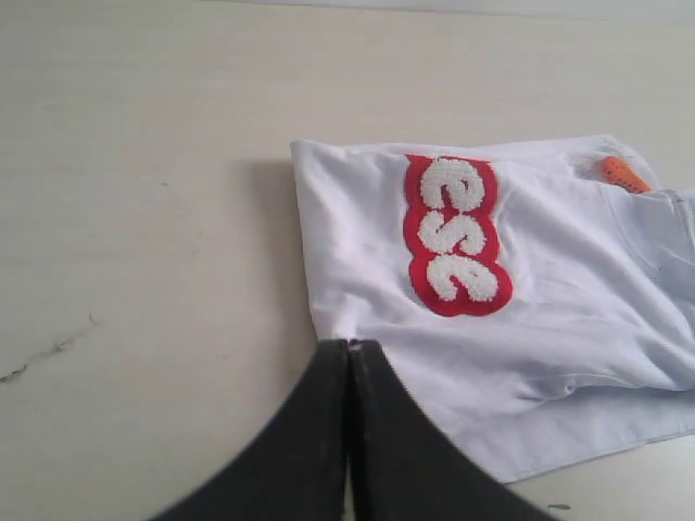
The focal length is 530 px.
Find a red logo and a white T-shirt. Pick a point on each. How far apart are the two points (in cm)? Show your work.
Red logo: pixel (457, 276), depth ~ 35.2 cm
White T-shirt: pixel (517, 284), depth ~ 35.9 cm
Gap across the image ~ 4.2 cm
Depth gap = 35.9 - 35.2 = 0.7 cm
Total distance = sqrt(gap across the image**2 + depth gap**2) = sqrt(4.2**2 + 0.7**2) = 4.3 cm
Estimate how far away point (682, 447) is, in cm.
34.0
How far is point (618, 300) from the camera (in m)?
0.379
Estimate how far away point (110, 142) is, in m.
0.390
